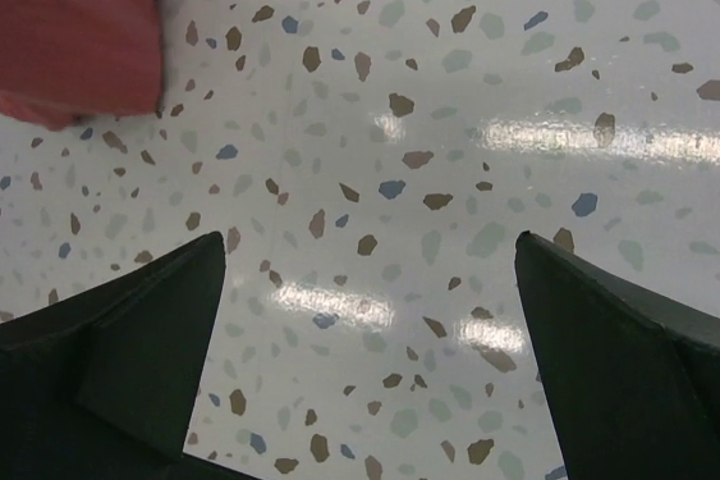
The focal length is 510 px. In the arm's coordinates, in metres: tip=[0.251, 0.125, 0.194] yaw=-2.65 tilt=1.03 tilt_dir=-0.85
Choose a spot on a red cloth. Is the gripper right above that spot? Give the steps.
Red cloth: pixel (58, 31)
Where the gripper would land: (474, 243)
Offset right in the picture: about -0.259 m
Offset up in the picture: about 0.143 m
Picture right, in the arm's axes = (cos(yaw), sin(yaw)) = (cos(-2.65), sin(-2.65)) = (-0.882, -0.472)
Picture up, in the arm's axes = (-sin(yaw), cos(yaw)) = (0.472, -0.882)
Move = offset right * picture right + offset up * picture up = -0.259 * (-0.882, -0.472) + 0.143 * (0.472, -0.882) = (0.296, -0.004) m
Target = tip + move = (0.251, 0.125) + (0.296, -0.004) = (0.547, 0.121) m
Length of the move = sqrt(0.296^2 + (-0.004)^2) = 0.296 m
Lined up (within 0.02 m)? 0.296 >= 0.02, so no
